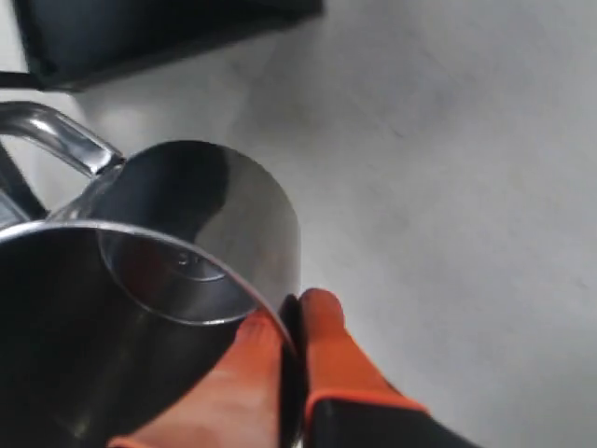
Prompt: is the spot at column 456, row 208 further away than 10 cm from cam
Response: Yes.

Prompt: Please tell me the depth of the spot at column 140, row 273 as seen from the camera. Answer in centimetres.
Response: 15.7 cm.

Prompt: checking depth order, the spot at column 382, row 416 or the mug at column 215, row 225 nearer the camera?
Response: The spot at column 382, row 416.

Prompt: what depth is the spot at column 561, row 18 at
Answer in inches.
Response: 8.0 in.

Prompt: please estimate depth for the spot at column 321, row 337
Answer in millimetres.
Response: 91 mm.

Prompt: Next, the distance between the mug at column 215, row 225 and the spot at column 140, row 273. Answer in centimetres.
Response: 7.2 cm.

